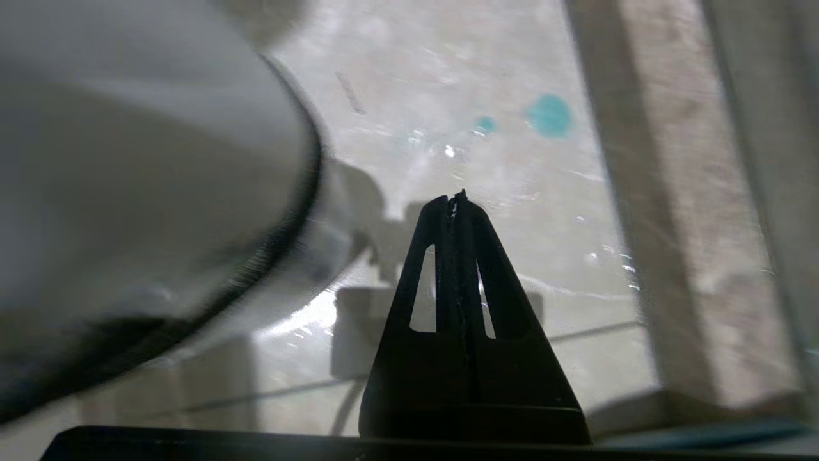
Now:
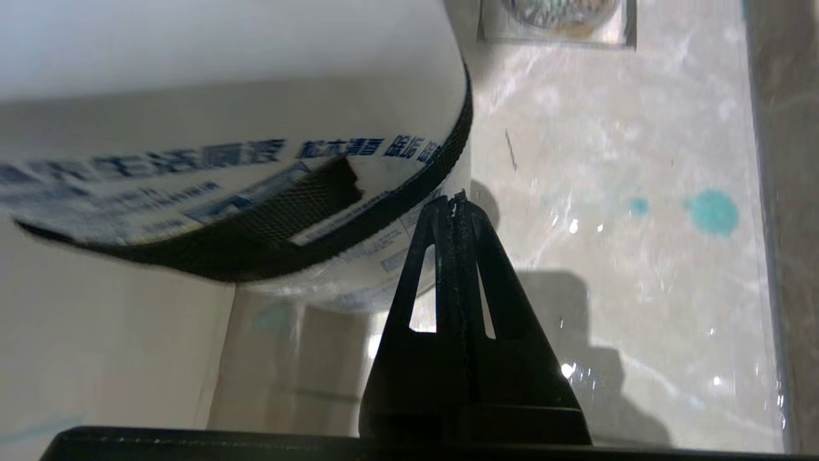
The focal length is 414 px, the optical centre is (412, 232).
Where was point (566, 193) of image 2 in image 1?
[415, 127]
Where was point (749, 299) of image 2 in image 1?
[591, 189]
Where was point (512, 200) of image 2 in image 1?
[364, 147]
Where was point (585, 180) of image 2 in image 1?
[430, 110]
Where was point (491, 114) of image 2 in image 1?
[318, 58]
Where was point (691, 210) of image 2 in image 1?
[531, 118]
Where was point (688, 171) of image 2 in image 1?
[521, 81]
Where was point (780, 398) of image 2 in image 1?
[628, 267]
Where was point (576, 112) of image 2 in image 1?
[406, 40]
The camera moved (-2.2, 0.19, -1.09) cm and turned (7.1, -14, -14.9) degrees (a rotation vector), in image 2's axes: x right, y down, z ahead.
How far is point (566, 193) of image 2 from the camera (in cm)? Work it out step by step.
In image 1: (415, 127)
Lens distortion: small
Without the rotation = (415, 127) rotated by (-7.1, 14, 14.9) degrees = (537, 195)
Shift in x = 537 - 566 = -29 px
Pixels from centre = 537 - 412 = 125 px
Depth = (focal length * move right - pixels from centre * move ahead) / shift = (414 * (-2.2) - 125 * (-1.09)) / (-29) = (-910.8 - (-136.25)) / (-29) = -774.55 / (-29) = 26.7 cm
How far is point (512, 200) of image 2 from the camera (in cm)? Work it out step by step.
In image 1: (364, 147)
Lens distortion: small
Without the rotation = (364, 147) rotated by (-7.1, 14, 14.9) degrees = (481, 202)
Shift in x = 481 - 512 = -31 px
Pixels from centre = 481 - 412 = 69 px
Depth = (focal length * move right - pixels from centre * move ahead) / shift = (414 * (-2.2) - 69 * (-1.09)) / (-31) = (-910.8 - (-75.21)) / (-31) = -835.59 / (-31) = 27.0 cm
